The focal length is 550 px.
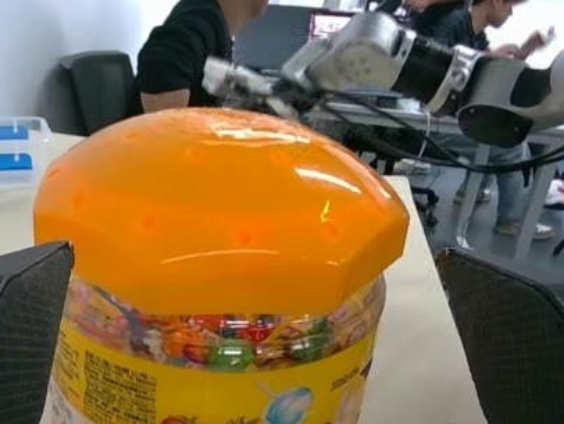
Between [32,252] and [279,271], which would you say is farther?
[279,271]

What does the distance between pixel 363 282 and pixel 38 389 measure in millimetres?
94

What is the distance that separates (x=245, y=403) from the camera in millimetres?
150

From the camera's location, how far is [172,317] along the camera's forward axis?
14.3cm

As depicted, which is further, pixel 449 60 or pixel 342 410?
pixel 449 60

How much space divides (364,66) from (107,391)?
39.5 cm

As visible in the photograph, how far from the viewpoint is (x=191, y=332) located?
0.143 metres

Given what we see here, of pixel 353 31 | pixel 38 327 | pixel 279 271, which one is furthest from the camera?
pixel 353 31

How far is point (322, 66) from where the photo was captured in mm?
488

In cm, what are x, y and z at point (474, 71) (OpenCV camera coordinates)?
(16.5, -12.1, 49.9)

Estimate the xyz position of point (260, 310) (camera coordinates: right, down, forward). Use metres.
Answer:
(-0.006, 0.026, 0.143)

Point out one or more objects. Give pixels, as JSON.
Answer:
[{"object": "orange dotted lid", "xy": [217, 205]}]

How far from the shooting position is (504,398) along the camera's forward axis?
0.083m

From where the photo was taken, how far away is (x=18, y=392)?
2.74 inches

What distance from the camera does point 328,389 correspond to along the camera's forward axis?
0.531ft

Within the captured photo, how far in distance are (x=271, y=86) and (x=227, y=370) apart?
384mm

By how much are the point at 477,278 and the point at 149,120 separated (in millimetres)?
129

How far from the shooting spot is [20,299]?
72mm
